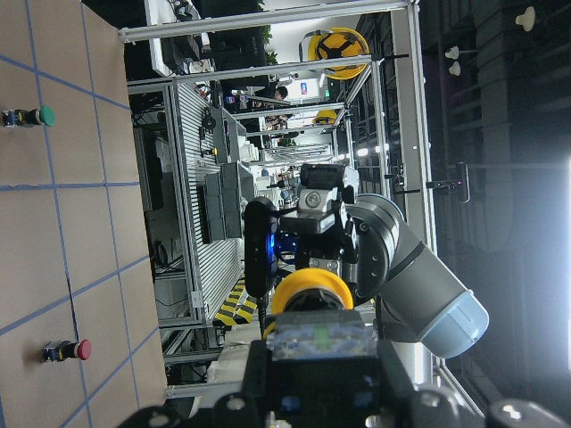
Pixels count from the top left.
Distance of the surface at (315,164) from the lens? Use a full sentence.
Looking through the camera, the surface at (315,164) is about 25 centimeters away.

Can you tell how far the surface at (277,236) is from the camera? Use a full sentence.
The camera sees the surface at (277,236) at a depth of 34 centimeters.

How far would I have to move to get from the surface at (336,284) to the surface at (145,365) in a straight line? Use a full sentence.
The straight-line distance between the surface at (336,284) and the surface at (145,365) is 124 centimeters.

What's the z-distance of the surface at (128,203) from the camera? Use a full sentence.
The distance from the camera to the surface at (128,203) comes out to 125 centimeters.

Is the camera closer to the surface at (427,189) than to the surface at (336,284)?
no

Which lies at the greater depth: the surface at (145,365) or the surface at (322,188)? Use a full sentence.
Of the surface at (145,365) and the surface at (322,188), the one sitting further away is the surface at (145,365).

